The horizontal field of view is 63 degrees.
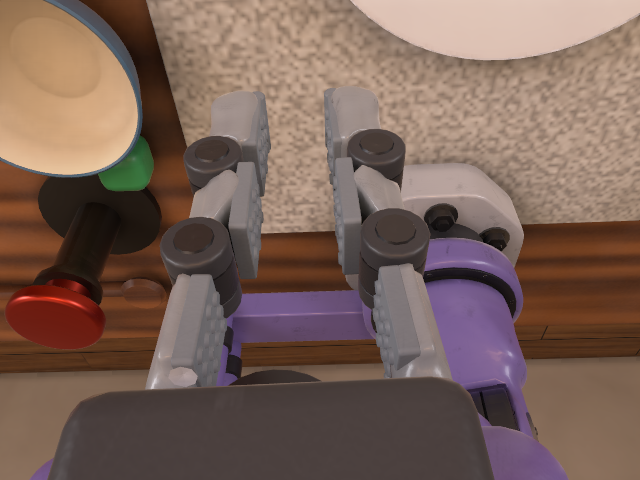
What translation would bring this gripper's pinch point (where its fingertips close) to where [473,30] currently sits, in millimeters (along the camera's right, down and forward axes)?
(98, -103, 183)

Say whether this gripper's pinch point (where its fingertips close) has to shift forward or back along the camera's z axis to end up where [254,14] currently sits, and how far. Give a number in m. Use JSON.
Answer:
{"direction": "forward", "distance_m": 0.195}

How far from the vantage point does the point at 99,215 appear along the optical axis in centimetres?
42.3

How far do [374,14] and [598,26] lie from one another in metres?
0.135

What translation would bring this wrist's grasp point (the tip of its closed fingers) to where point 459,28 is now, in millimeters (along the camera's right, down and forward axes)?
(89, -104, 182)

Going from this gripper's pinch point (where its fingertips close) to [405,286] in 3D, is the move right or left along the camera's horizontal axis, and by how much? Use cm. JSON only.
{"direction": "right", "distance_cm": 2.0}

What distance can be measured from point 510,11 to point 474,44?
26mm

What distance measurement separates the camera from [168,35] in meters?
0.332

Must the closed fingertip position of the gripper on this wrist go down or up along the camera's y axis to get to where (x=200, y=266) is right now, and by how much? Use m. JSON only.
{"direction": "down", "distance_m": 0.027}

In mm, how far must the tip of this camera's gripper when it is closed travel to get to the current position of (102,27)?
230

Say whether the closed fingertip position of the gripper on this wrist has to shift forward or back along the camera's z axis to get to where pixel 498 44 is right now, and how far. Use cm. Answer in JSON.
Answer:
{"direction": "forward", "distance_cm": 18.9}

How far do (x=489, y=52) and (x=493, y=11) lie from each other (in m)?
0.024

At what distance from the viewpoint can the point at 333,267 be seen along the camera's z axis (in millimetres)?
508

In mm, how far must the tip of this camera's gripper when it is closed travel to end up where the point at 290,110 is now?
254

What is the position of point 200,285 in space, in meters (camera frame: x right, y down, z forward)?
(-0.021, 0.008, 0.090)

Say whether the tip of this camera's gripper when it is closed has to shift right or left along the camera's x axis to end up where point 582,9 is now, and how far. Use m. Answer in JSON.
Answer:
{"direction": "right", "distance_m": 0.159}

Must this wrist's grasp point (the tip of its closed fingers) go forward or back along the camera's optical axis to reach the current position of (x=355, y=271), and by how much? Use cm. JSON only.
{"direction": "back", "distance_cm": 1.8}

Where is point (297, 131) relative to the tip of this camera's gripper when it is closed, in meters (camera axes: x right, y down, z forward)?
(-0.011, -0.058, 0.257)

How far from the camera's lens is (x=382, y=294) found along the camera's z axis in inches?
3.57

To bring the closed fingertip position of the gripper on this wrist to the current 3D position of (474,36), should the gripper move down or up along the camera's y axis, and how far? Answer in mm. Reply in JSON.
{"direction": "up", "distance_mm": 100}
